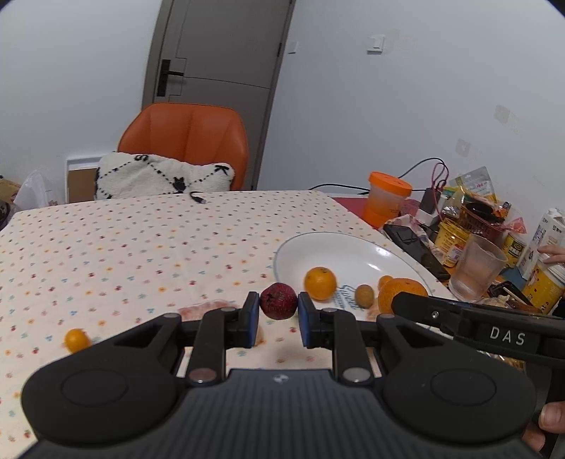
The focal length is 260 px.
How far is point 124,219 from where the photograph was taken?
37.6 cm

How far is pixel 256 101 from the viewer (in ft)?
5.38

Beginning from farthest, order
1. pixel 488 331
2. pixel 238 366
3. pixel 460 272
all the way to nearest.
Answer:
pixel 460 272, pixel 238 366, pixel 488 331

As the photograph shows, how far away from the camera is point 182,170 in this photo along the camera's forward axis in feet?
2.63

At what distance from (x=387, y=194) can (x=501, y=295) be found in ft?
1.05

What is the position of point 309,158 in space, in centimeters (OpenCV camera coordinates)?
(16.1, -44.2, 144.2)

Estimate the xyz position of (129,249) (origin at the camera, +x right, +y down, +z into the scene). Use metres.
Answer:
(-0.204, 0.019, 0.314)

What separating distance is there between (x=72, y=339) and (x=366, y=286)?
0.32m

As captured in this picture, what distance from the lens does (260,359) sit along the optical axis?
221 millimetres

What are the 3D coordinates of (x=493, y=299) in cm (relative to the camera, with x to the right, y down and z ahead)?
(33.2, 10.0, 30.0)

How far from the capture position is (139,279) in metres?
0.27

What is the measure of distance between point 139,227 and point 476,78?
1074 millimetres

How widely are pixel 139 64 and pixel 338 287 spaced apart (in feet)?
5.30

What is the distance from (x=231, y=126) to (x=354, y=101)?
2.099 ft

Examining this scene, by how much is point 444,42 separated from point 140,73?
1.56 metres

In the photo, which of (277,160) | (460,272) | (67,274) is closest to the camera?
(67,274)

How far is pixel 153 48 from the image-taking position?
111.1 centimetres

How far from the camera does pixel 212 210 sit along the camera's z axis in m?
0.46

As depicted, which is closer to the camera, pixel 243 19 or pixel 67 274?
pixel 67 274

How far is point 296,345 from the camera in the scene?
242 millimetres

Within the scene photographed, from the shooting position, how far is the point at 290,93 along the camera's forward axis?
1514 millimetres

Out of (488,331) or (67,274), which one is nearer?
(488,331)
